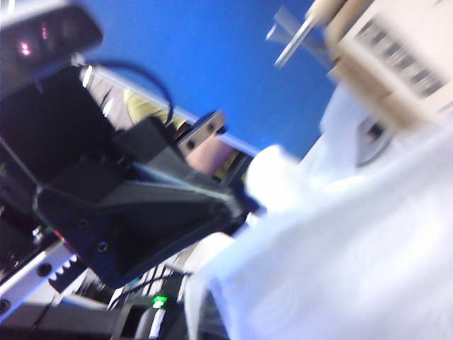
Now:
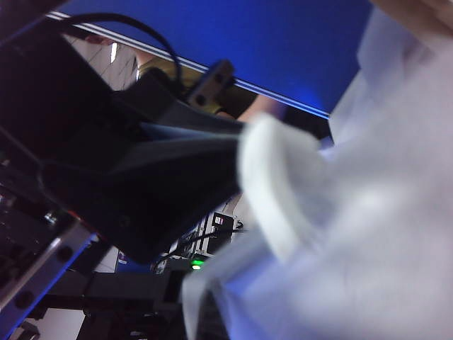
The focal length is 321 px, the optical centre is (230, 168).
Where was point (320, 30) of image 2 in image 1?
[293, 99]
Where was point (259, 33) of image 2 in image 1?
[242, 92]
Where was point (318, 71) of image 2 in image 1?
[287, 131]
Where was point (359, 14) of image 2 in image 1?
[325, 91]
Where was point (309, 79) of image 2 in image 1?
[280, 137]
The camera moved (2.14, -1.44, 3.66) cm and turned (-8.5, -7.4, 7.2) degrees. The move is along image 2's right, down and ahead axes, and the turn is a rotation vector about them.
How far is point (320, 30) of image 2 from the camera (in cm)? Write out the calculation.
In image 1: (293, 99)
Lens distortion: small
Without the rotation = (293, 99) rotated by (8.5, 7.4, -7.2) degrees = (328, 33)
Parallax in x = 328 − 320 = 8 px, too small to triangulate
Estimated depth ≈ 37.3 cm
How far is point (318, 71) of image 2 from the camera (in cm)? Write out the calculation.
In image 1: (287, 131)
Lens distortion: small
Without the rotation = (287, 131) rotated by (8.5, 7.4, -7.2) degrees = (325, 69)
Parallax in x = 325 − 318 = 7 px, too small to triangulate
Estimated depth ≈ 41.1 cm
